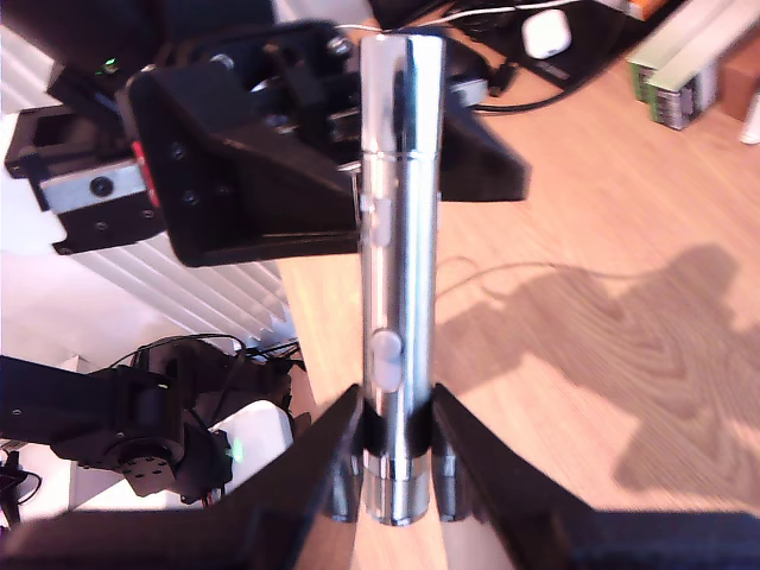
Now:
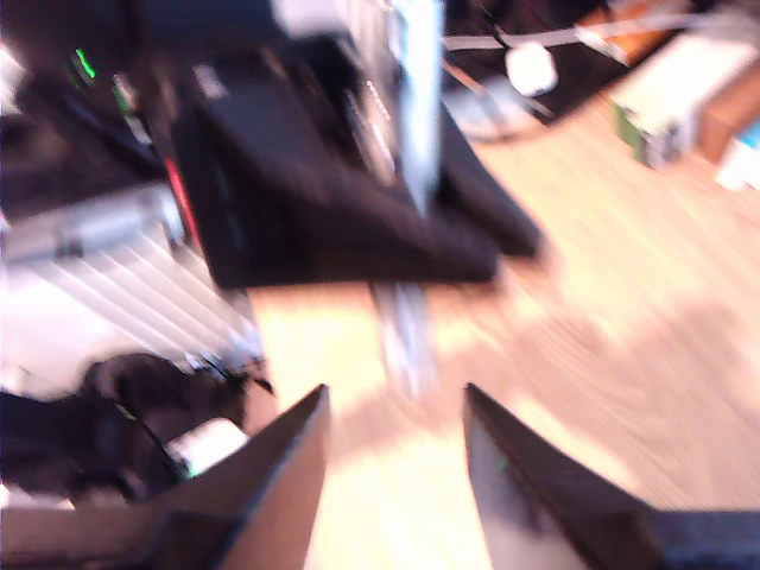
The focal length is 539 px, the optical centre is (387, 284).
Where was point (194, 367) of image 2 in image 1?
[236, 350]
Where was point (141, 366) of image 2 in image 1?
[186, 350]
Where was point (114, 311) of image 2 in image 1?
[157, 299]
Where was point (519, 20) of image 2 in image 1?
out of view
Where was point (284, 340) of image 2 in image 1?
[310, 318]
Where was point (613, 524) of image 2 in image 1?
on the gripper
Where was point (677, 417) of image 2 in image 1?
[697, 378]
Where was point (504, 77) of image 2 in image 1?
[519, 43]
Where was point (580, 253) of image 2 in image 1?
[598, 218]
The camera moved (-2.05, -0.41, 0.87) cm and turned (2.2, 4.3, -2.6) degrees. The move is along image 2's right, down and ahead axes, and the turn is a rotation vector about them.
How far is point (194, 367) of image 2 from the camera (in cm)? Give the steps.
In image 1: (236, 350)
Lens distortion: small
With the camera's turn undone = (236, 350) rotated by (-2.2, -4.3, 2.6) degrees = (187, 365)
Parallax in x = 187 - 194 = -7 px, too small to triangulate
Depth ~ 143.7 cm
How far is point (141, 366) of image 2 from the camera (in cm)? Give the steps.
In image 1: (186, 350)
Lens distortion: small
With the camera's turn undone = (186, 350) rotated by (-2.2, -4.3, 2.6) degrees = (134, 363)
Parallax in x = 134 - 141 = -7 px, too small to triangulate
Depth ~ 120.9 cm
